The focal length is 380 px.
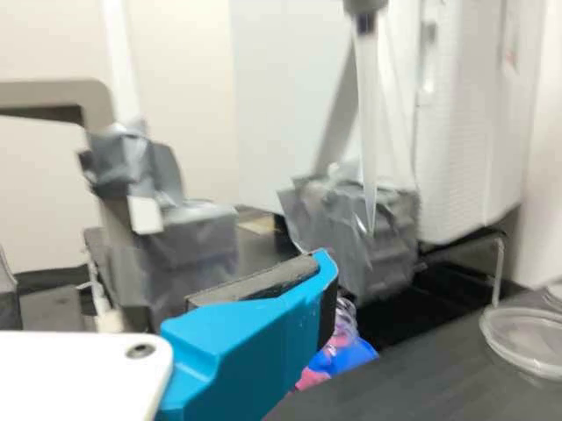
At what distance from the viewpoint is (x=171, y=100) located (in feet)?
3.275

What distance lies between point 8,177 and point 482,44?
3.154 feet

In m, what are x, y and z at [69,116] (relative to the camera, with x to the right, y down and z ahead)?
(-0.165, -0.074, 0.303)

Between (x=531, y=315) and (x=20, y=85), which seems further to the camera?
(x=531, y=315)

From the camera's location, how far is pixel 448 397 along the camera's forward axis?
274 millimetres

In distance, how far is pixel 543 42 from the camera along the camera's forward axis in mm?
618

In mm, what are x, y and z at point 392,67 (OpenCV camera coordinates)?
(124, -161, 430)

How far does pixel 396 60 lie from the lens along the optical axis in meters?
0.445

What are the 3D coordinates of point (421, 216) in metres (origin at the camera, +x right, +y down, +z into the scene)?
(0.169, 0.006, 0.466)

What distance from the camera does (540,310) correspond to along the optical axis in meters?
0.367

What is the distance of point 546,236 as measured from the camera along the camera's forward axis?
0.664 metres

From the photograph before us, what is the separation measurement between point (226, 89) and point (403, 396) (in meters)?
0.942

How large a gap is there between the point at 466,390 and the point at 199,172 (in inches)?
35.17

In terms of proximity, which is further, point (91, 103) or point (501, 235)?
point (501, 235)

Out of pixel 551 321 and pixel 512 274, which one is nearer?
pixel 551 321

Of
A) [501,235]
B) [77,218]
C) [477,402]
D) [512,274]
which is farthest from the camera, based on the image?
[77,218]

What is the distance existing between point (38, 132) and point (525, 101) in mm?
980

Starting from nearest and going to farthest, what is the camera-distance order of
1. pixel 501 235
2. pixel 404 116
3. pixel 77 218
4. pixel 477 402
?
pixel 477 402, pixel 404 116, pixel 501 235, pixel 77 218

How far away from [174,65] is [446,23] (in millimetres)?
745

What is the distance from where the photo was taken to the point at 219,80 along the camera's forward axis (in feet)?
3.435

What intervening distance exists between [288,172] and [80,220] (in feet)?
2.043

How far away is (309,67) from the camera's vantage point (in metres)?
0.548

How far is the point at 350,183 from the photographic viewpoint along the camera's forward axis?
0.480 metres
